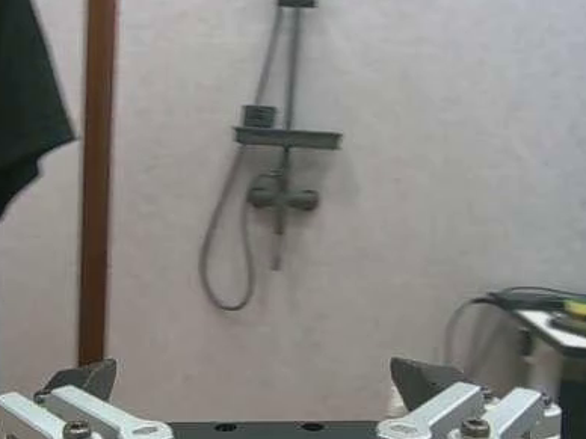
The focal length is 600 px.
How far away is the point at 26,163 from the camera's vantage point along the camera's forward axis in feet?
1.50

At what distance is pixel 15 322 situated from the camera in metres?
1.75

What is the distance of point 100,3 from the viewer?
0.89 m

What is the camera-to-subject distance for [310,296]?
1.73 metres

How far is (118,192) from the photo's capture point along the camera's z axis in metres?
1.70

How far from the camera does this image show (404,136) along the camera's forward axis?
1689 mm

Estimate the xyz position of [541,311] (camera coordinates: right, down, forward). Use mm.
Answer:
(567, 213, 1430)

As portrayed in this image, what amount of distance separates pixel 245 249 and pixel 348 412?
1.857 feet

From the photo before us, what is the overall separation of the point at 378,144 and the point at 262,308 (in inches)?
22.58

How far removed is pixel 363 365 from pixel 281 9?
103.4cm

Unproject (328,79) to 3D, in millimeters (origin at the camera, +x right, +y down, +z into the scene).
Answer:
(95, -389, 1681)

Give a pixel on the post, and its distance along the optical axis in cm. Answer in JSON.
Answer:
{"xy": [98, 122], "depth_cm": 89.0}

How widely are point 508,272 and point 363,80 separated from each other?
0.66 metres

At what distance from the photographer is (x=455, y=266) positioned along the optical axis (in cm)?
171.6

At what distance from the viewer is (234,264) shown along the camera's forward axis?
5.675 feet
